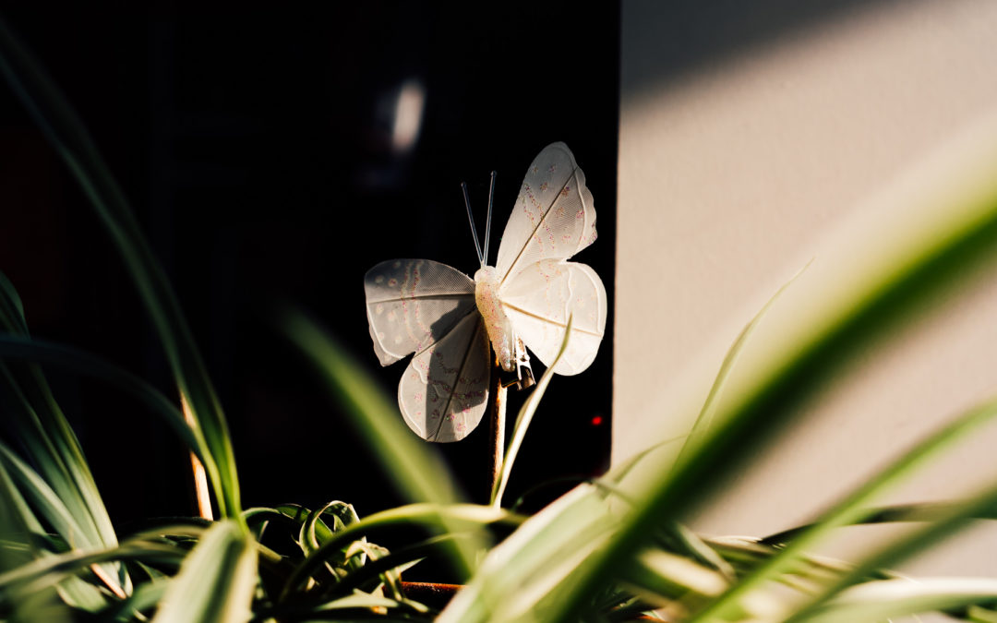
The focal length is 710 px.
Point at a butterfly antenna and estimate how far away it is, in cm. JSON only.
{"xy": [488, 220], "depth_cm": 23.3}
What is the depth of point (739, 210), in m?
0.310
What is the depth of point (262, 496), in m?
0.321
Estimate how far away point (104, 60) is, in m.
0.313
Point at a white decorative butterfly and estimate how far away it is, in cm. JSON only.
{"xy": [493, 304], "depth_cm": 21.1}
